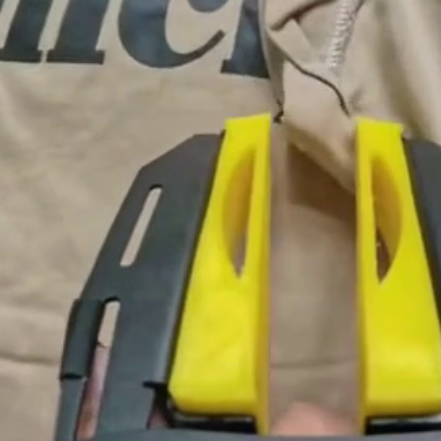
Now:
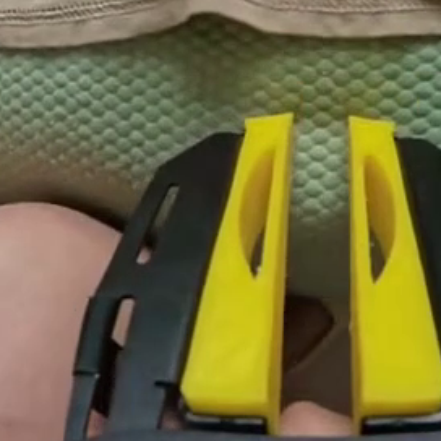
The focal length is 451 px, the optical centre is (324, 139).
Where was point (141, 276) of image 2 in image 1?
on the gripper
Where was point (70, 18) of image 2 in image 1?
out of view
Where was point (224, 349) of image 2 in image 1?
moved
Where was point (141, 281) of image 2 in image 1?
on the gripper
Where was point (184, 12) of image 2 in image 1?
out of view
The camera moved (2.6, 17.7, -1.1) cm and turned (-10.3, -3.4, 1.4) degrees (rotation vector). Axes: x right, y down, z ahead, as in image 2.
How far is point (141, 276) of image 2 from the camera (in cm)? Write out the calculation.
Same point in image 1: it moves with the camera, so can't triangulate
Depth by eye ≈ 7.6 cm
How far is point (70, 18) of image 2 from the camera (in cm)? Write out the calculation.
Same point in image 1: out of view, so can't triangulate
Depth by eye ≈ 16.8 cm
